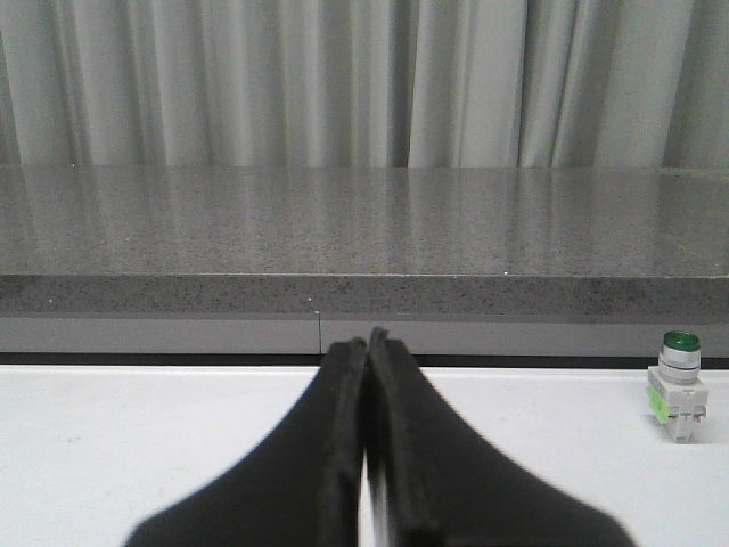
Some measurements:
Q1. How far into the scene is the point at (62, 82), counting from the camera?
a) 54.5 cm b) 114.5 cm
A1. b

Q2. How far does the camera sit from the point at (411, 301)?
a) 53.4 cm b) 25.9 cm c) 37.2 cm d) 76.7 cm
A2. a

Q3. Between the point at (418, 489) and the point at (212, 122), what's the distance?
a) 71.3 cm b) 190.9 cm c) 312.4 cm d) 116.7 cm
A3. d

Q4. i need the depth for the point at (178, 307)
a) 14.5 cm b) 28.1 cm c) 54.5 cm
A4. c

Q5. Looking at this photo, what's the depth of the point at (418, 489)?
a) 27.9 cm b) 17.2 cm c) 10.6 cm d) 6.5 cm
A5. d

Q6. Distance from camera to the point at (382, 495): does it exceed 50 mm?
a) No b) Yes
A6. b

